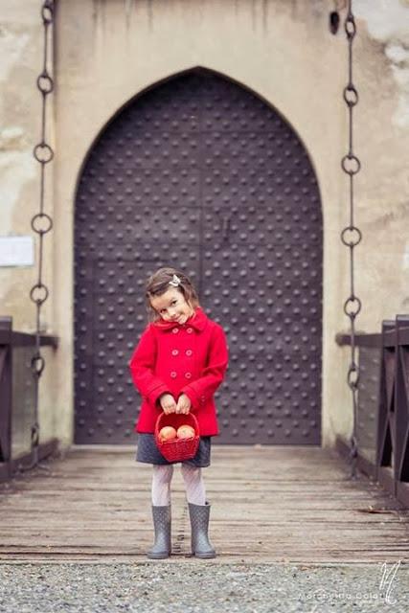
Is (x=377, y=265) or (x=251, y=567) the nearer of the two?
(x=251, y=567)

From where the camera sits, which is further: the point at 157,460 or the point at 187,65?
the point at 187,65

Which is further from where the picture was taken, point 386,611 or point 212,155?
point 212,155

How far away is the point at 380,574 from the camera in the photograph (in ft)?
17.4

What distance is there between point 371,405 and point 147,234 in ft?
8.97

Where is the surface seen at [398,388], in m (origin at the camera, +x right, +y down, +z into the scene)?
(1.02, 0.43, 7.39)

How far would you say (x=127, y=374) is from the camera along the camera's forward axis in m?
10.5

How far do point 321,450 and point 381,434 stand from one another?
235cm

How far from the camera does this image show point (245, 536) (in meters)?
6.29

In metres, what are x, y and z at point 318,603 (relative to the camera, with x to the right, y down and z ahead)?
(0.39, 1.01, 4.77)

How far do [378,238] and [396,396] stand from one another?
116 inches

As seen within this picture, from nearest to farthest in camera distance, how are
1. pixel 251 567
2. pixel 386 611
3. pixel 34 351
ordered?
1. pixel 386 611
2. pixel 251 567
3. pixel 34 351

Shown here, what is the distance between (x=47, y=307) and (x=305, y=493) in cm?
318

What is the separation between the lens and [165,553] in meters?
5.71

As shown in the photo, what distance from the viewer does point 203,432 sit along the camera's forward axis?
5.64 metres

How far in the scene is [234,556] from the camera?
226 inches

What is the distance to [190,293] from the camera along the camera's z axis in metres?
5.67

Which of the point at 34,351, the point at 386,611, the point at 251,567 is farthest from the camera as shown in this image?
the point at 34,351

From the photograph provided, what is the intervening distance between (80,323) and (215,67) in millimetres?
2158

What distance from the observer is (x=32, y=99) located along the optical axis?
10.2 m

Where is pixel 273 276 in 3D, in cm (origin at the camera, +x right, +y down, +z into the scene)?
(52, -23, 1056)

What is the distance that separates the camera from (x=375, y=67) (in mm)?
10180

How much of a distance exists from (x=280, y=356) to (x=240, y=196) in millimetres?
1242
